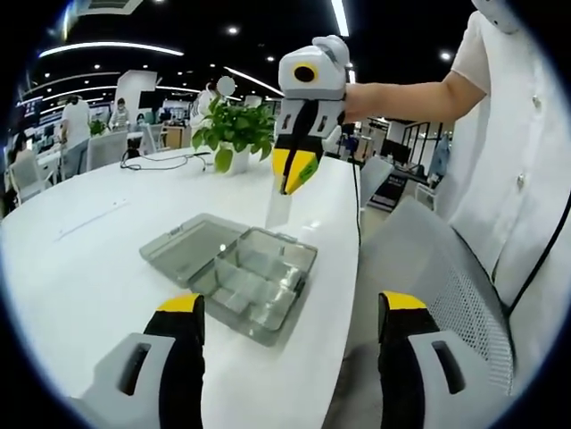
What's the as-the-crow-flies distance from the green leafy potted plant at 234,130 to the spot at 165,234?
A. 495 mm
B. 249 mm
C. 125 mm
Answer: A
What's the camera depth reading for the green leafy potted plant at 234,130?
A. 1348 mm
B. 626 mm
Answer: B
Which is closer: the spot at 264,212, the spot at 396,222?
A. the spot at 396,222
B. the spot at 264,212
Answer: A
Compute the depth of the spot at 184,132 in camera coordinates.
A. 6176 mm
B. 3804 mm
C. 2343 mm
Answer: B
